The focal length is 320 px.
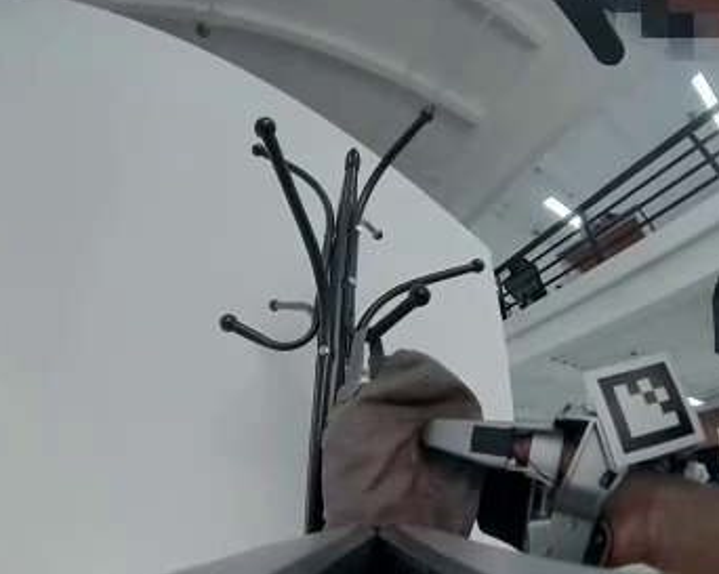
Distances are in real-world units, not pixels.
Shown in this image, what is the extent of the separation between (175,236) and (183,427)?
16.81 inches

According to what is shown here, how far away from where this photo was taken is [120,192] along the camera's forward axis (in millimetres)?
682

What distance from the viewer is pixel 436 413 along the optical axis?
250 mm

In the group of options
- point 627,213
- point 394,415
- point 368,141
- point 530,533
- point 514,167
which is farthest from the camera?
point 368,141

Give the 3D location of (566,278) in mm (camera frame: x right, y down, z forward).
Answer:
(2156, -166, 3016)

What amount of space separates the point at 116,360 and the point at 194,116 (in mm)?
799

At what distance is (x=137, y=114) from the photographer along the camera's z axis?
2.774ft

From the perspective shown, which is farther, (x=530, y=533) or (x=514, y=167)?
(x=514, y=167)

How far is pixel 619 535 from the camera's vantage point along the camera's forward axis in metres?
0.126

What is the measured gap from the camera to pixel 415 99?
4398 mm

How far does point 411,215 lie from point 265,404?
795 millimetres

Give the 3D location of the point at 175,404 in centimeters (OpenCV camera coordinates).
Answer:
(-33.1, 19.6, 49.1)

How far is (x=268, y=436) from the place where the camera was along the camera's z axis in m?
0.535

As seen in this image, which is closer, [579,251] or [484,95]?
[579,251]

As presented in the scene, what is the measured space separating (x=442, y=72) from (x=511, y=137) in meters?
1.281

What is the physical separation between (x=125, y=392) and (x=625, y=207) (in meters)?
4.193

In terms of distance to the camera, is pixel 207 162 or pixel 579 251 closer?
pixel 207 162

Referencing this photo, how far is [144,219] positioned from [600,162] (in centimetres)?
609.1

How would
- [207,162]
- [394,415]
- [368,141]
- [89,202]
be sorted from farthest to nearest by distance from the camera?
[368,141] → [207,162] → [89,202] → [394,415]

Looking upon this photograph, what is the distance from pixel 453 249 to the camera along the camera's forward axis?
1108 millimetres

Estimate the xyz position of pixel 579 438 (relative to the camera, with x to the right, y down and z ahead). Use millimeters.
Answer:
(144, 92, 164)

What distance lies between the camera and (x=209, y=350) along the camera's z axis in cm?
57.6

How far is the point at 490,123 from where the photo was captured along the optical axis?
438.4 cm
